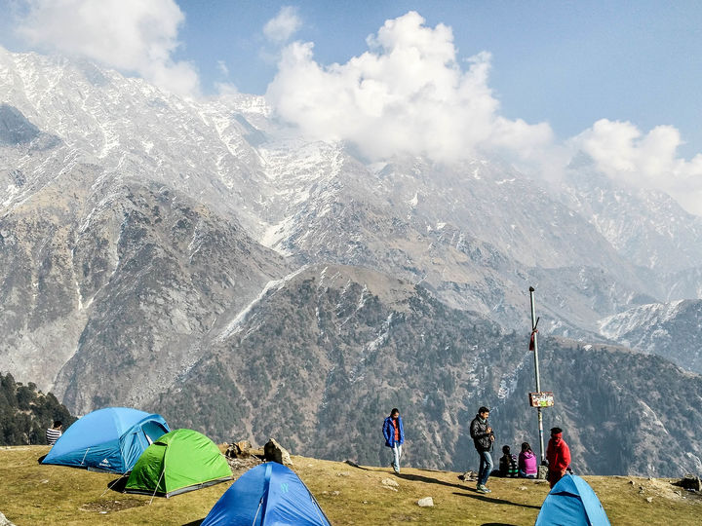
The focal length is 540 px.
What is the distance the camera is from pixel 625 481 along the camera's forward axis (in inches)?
1319

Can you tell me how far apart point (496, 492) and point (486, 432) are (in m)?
3.49

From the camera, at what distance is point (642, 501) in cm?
2912

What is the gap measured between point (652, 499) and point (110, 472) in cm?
3007

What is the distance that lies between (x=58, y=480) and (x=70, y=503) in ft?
14.4

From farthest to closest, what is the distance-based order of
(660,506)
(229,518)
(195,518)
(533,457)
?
(533,457) → (660,506) → (195,518) → (229,518)

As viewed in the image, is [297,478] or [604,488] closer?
[297,478]

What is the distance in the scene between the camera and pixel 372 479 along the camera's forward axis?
3158cm

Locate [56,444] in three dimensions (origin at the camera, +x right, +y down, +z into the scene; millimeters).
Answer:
(-18449, 11368, 32833)

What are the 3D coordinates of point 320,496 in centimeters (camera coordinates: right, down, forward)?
(-162, 1207, 2777)

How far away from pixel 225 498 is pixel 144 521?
4834 millimetres

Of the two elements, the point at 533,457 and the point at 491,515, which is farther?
the point at 533,457

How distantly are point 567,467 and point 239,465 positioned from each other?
19029 mm

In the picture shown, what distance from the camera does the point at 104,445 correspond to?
104ft

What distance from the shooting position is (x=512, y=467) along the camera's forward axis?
3369 centimetres

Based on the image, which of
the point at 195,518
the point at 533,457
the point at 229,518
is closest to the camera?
the point at 229,518

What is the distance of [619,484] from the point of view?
107 ft

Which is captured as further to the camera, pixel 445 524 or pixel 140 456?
pixel 140 456

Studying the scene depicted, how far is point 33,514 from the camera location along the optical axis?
22.8 metres

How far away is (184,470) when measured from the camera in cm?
2768

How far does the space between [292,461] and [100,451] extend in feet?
38.6

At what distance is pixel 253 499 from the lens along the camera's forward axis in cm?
2003

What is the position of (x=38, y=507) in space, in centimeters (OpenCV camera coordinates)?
(-1426, 1118, 2392)
